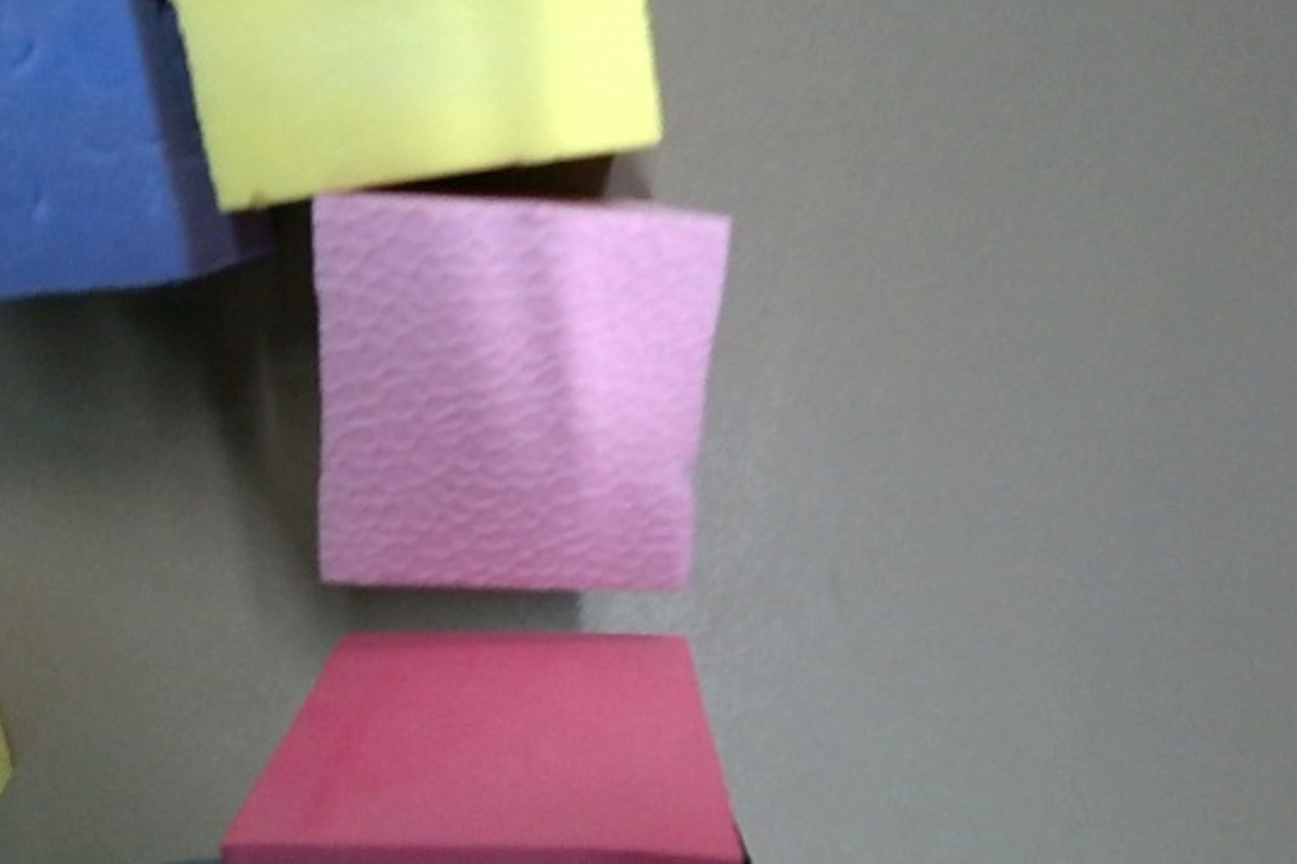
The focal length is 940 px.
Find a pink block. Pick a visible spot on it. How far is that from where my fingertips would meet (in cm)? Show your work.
Where the fingertips would meet: at (505, 846), depth ≈ 16.4 cm
Pink block: at (511, 398), depth ≈ 14.0 cm
Forward = object depth - fingertip depth = 14.0 - 16.4 = -2.4 cm
Right of the fingertips ≈ 0.3 cm
Down from the fingertips ≈ -7.6 cm
Distance = sqrt(forward^2 + right^2 + down^2) = sqrt((-2.4)^2 + 0.3^2 + (-7.6)^2) = 8.0 cm
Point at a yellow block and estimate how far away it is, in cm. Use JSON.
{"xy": [414, 35], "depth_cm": 12.6}
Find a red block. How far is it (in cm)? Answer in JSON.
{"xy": [487, 749], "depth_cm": 13.1}
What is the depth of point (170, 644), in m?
0.22
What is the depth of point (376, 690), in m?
0.15
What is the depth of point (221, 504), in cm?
20.7
